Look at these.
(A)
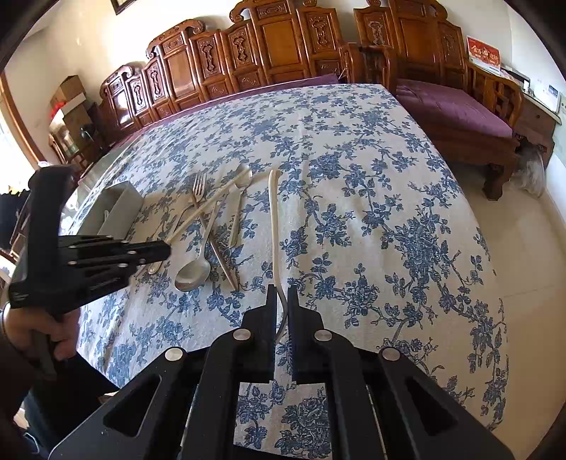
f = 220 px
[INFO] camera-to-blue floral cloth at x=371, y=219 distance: 9.0 in.
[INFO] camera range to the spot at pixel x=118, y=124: 53.6 in.
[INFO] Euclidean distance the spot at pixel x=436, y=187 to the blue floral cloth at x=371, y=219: 4.7 in.
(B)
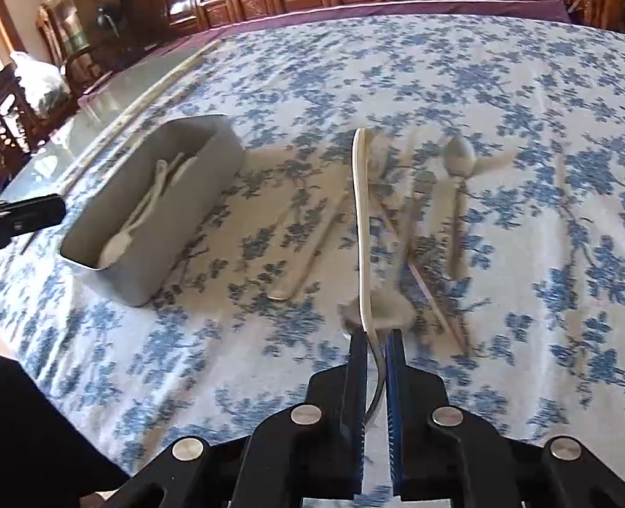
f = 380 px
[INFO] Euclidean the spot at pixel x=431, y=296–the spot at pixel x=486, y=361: 2.2 in.
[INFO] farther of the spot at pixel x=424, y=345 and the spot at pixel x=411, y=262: The spot at pixel x=411, y=262.
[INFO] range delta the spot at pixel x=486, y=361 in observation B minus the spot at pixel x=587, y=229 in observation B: -1.2 in.
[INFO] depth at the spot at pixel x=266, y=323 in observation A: 3.5 in.
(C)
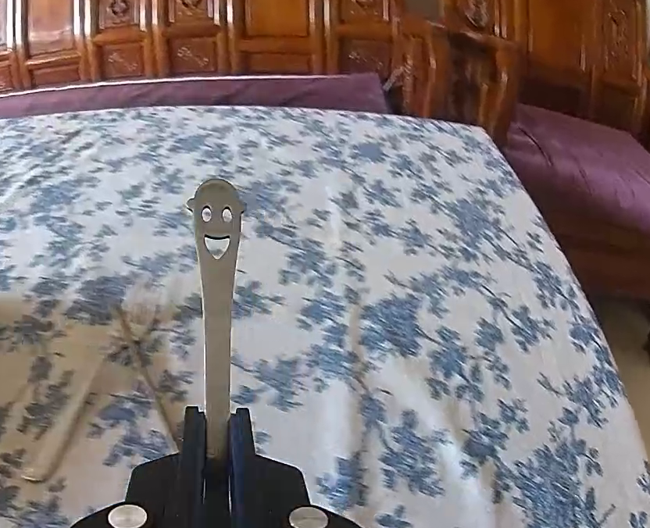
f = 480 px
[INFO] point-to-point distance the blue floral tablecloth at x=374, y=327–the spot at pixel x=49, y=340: 9.7 in.
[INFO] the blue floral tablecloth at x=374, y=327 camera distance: 14.1 in.
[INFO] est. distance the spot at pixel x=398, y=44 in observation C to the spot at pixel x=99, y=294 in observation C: 44.7 in.
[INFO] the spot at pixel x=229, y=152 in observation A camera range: 15.3 in.
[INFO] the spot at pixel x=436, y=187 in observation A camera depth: 9.2 in.
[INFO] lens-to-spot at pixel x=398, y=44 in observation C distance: 48.0 in.
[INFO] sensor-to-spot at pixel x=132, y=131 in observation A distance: 55.1 in.
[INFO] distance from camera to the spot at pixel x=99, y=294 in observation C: 14.1 in.
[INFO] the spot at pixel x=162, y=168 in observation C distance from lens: 21.4 in.
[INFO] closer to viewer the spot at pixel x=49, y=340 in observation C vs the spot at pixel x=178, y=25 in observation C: The spot at pixel x=49, y=340 in observation C.
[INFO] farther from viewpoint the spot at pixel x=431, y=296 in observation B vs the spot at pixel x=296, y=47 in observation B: The spot at pixel x=296, y=47 in observation B.
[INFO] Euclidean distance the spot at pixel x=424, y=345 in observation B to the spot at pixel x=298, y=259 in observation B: 4.6 in.
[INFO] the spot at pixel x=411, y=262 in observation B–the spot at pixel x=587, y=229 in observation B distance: 5.4 in.
